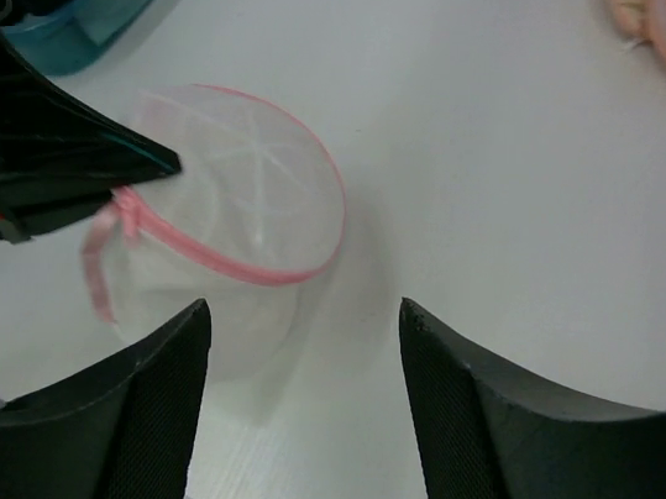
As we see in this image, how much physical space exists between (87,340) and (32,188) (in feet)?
0.72

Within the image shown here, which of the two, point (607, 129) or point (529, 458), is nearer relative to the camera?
point (529, 458)

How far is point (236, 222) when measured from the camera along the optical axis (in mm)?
252

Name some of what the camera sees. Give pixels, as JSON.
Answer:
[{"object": "mesh laundry bag", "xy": [244, 200]}]

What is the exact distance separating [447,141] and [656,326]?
22.0 cm

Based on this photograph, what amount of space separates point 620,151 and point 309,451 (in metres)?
0.35

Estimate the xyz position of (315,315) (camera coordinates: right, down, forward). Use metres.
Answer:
(-0.014, 0.051, 0.375)

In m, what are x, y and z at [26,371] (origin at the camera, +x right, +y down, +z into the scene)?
(-0.249, 0.099, 0.379)

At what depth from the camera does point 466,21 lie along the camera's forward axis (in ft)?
1.74

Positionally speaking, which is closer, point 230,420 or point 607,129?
point 230,420

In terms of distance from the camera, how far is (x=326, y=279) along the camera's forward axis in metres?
0.39

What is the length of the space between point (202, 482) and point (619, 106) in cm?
46.7

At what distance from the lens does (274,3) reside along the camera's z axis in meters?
0.59

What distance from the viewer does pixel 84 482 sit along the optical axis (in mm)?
66

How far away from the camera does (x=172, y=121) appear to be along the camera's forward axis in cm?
26.5

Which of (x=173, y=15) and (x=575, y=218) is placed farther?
(x=173, y=15)

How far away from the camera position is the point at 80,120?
23.1cm

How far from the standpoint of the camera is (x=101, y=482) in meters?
0.07
